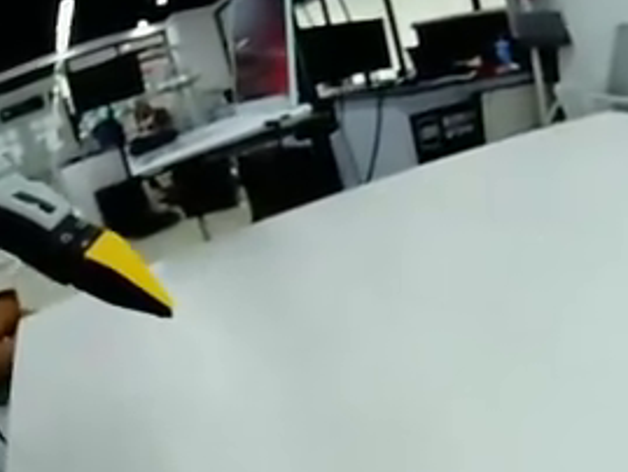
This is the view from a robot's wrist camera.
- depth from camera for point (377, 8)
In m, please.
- approx. 4.04 m
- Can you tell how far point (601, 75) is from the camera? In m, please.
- approx. 2.04 m
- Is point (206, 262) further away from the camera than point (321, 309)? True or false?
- true
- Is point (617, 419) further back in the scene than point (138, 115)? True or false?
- false
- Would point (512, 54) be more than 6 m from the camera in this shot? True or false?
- false
